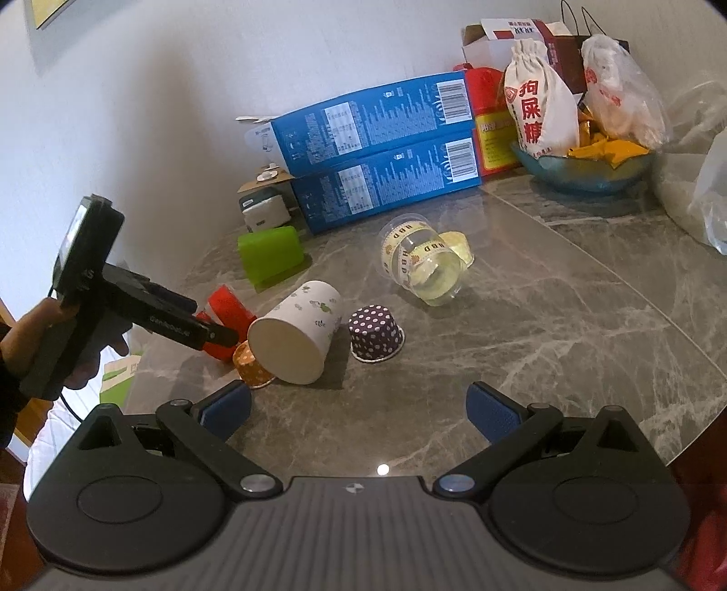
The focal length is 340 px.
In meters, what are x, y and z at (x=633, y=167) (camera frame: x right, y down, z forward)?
(0.360, -0.180, 0.308)

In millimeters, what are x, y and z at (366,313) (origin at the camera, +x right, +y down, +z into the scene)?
(7, 8, 298)

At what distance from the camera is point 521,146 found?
16.79 inches

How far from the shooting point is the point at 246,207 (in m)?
0.64

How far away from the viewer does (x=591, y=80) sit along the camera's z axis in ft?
1.03

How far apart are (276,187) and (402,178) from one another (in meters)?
0.31

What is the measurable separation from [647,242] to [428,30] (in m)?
0.67

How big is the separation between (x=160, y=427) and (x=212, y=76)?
0.79m

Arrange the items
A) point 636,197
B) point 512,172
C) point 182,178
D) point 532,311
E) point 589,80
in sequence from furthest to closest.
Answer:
point 182,178, point 512,172, point 636,197, point 589,80, point 532,311

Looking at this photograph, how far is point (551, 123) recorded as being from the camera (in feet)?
1.20

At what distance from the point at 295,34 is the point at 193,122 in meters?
0.31

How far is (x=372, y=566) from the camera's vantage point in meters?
0.04

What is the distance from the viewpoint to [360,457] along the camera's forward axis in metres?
0.22

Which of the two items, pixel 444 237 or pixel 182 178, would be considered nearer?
pixel 444 237

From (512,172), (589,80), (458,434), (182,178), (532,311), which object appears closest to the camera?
(458,434)

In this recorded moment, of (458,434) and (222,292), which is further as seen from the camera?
(222,292)

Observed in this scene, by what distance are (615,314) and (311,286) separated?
0.28 metres

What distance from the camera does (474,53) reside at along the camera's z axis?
1.945 ft

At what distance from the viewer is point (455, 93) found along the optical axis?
0.45 metres

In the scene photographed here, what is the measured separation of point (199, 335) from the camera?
0.851 feet

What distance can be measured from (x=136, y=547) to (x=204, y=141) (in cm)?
82.2

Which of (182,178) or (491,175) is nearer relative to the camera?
(491,175)

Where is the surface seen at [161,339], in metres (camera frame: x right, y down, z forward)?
(-0.300, 0.053, 0.449)
